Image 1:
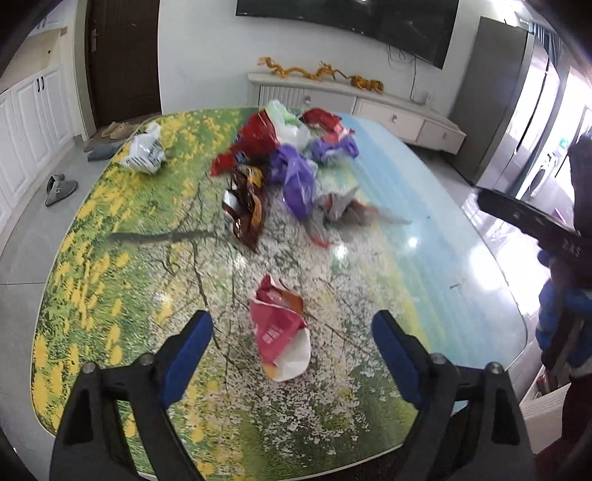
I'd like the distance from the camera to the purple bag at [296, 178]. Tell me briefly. 213 millimeters or so.
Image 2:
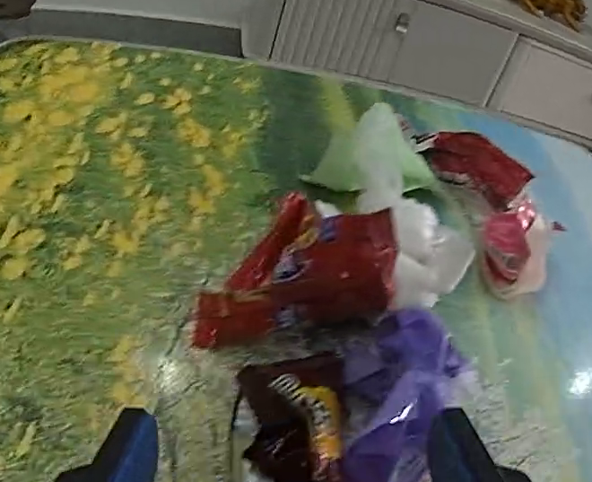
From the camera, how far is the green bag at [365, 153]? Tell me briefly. Somewhere near 303 millimeters.
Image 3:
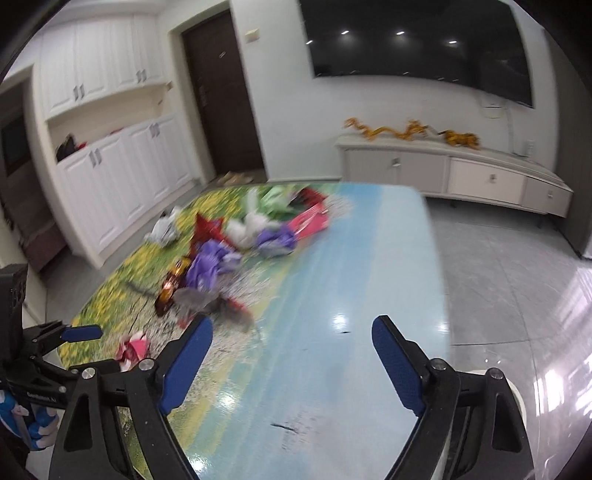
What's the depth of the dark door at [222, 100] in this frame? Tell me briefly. Looks like 1908 millimeters.
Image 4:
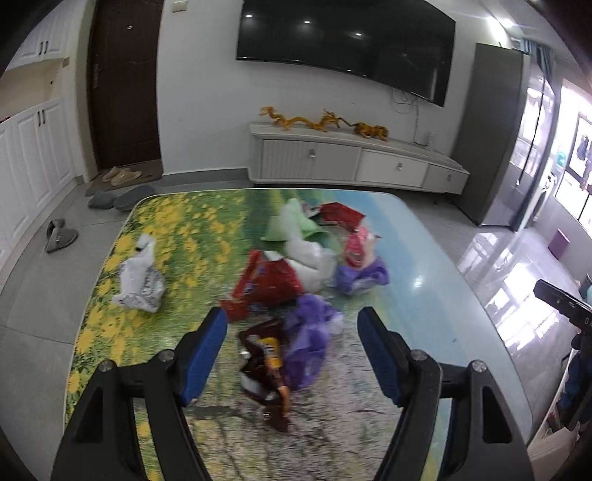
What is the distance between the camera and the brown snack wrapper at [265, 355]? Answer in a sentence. I'd estimate 175 millimeters.
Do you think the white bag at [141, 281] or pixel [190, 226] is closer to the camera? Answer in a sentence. That's the white bag at [141, 281].
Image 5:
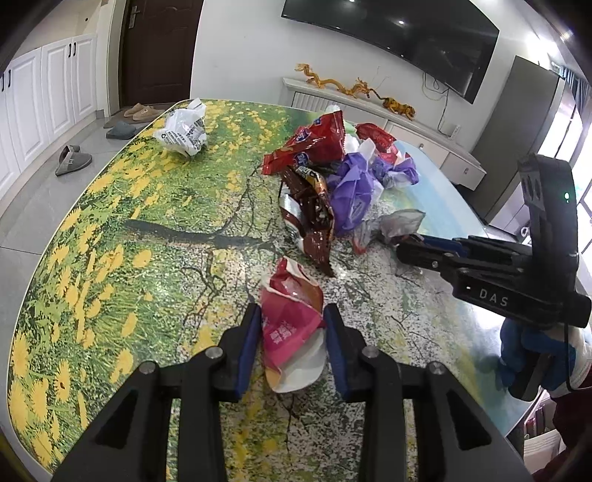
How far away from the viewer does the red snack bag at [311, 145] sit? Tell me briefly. About 211 millimeters from the camera.
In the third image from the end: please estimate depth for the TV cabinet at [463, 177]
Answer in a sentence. It's about 967 millimeters away.
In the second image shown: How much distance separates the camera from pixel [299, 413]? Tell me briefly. About 189 millimeters.
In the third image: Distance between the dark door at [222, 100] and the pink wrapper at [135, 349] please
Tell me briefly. Close to 2520 millimeters.
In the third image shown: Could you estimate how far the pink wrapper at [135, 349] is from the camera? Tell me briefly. Roughly 210 millimeters.
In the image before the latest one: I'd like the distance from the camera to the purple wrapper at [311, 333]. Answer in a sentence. The depth is 183 millimeters.
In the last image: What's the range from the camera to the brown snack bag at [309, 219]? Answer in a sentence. The depth is 170 millimeters.
